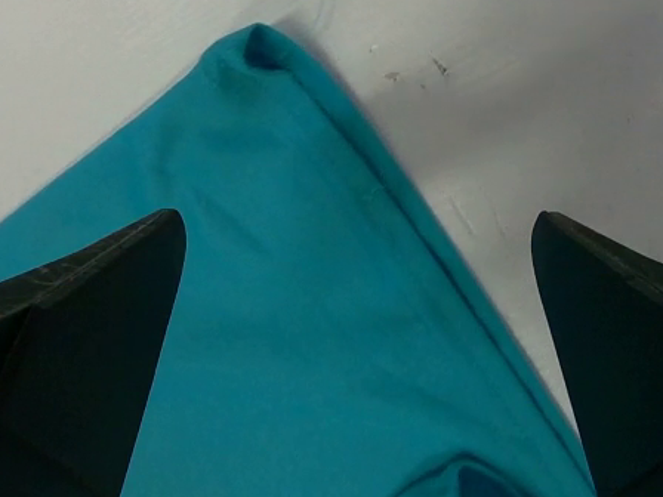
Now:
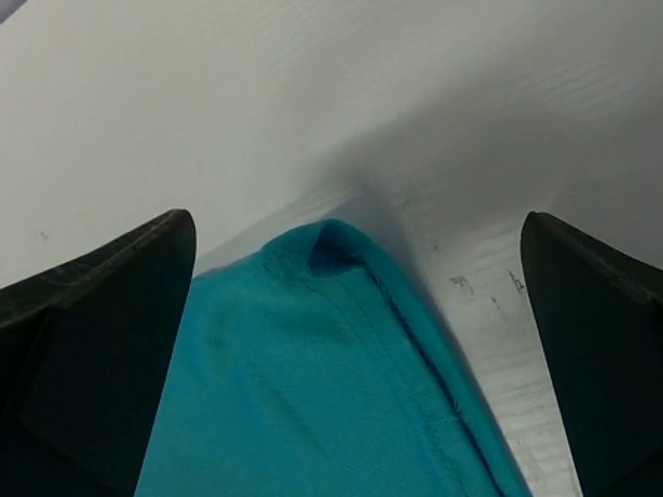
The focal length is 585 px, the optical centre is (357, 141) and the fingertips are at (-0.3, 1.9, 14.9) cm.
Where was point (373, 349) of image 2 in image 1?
[305, 147]
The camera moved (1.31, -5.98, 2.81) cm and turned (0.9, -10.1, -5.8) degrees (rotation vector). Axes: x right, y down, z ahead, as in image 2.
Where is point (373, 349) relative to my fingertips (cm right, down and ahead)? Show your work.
Same point in image 1: (305, 147)
Lens distortion: small
With the camera's turn undone = (305, 147) rotated by (-0.9, 10.1, 5.8) degrees = (407, 156)
Shift in y = 156 - 349 = -193 px
Pixels from centre = 156 - 141 = 15 px
Depth = (focal length * move down - pixels from centre * move ahead) / shift = (585 * (-5.98) - 15 * 2.81) / (-193) = (-3498.3 - 42.15) / (-193) = -3540.45 / (-193) = 18.3 cm
Right of the camera = (x - centre x) * depth / focal length = (373 - 357) * 18.3 / 585 = 0.5 cm
Down from the camera = (y - centre y) * depth / focal length = (349 - 141) * 18.3 / 585 = 6.5 cm
From the fingertips = (right, down, depth) - fingertips = (0.5, 6.5, 18.3) - (-0.3, 1.9, 14.9) = (0.8, 4.6, 3.4) cm
Would the fingertips close on that exact spot? no
